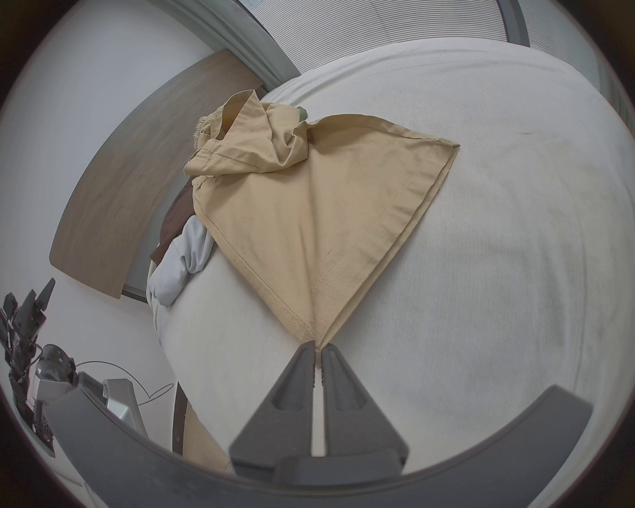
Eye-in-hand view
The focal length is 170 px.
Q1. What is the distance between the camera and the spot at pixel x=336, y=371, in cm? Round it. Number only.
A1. 6

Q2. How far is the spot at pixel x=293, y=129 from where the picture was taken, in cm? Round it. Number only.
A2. 19

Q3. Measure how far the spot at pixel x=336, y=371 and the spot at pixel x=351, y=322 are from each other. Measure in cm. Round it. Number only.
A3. 6

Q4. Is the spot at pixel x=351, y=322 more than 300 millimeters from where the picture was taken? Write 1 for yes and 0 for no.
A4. 0

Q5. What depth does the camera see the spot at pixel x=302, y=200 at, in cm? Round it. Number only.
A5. 17

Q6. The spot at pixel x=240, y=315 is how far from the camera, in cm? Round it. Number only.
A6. 18

